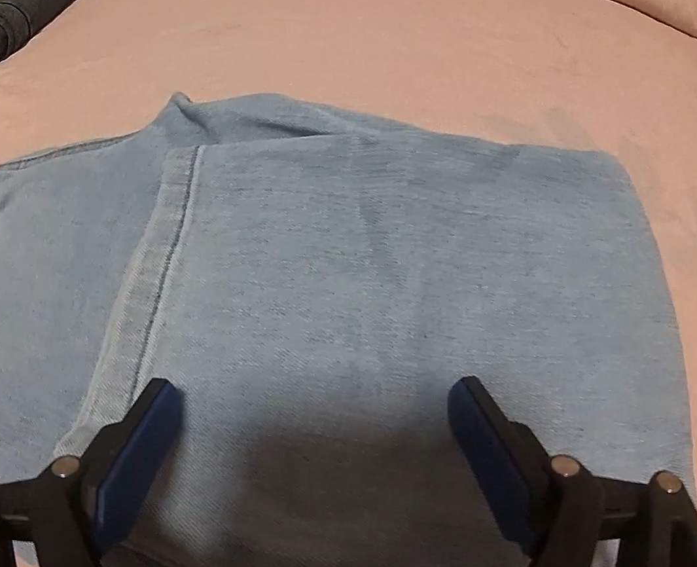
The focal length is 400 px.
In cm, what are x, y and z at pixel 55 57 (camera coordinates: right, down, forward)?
(-30.4, -24.0, 28.7)

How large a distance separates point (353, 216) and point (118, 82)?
0.229 metres

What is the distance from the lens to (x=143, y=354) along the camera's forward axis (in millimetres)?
122

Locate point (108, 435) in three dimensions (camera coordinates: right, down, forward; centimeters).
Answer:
(-5.7, 3.7, 7.9)

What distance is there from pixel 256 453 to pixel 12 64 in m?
0.534

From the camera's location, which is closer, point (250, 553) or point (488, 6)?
point (250, 553)

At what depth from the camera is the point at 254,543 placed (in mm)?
93

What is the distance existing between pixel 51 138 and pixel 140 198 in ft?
0.426

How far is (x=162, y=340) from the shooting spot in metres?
0.125

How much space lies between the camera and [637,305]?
0.441 feet

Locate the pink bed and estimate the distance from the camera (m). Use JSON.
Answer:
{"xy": [381, 34], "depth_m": 0.261}

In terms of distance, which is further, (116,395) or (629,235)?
(629,235)

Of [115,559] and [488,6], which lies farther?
[488,6]

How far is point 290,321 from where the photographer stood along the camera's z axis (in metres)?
0.129

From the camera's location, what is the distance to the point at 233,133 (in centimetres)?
16.0

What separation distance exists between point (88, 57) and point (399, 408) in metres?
0.386

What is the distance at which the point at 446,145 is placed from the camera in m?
0.157

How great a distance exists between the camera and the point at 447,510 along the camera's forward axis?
0.328 feet
